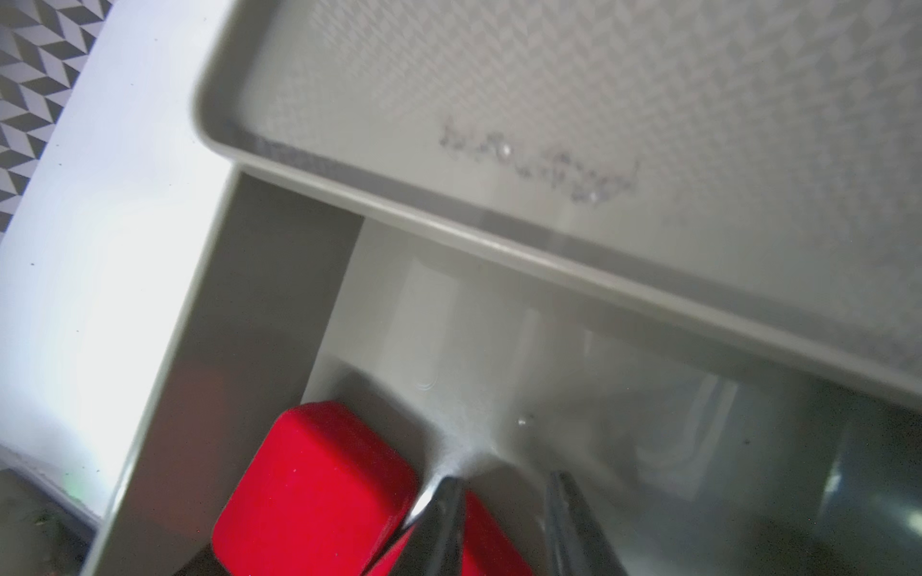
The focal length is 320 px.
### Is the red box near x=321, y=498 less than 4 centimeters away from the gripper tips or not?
no

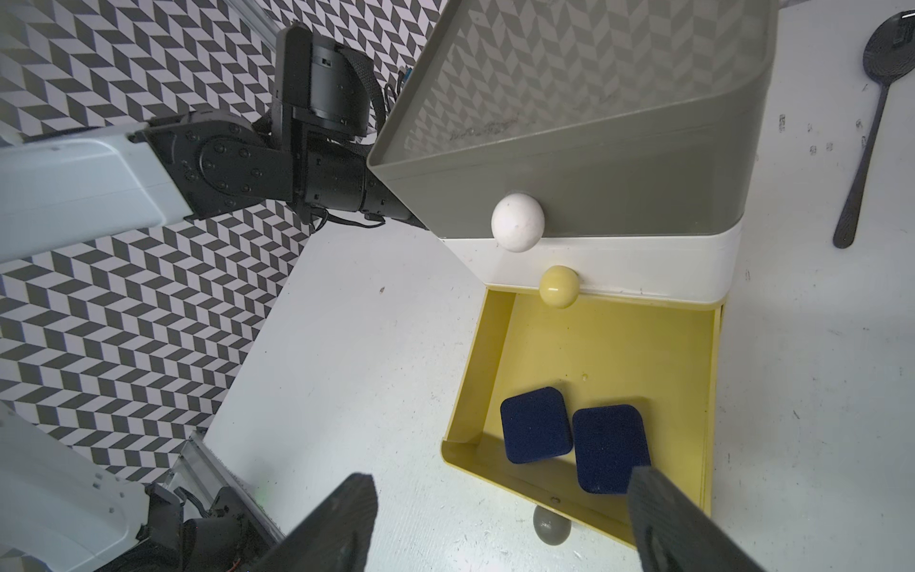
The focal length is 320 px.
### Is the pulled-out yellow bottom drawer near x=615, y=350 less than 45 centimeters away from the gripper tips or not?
yes

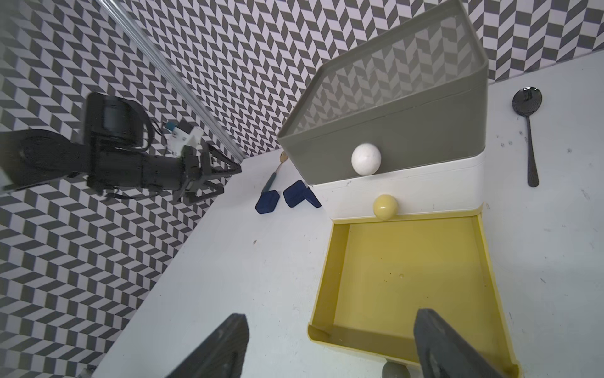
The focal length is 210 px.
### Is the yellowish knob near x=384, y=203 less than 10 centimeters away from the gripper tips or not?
no

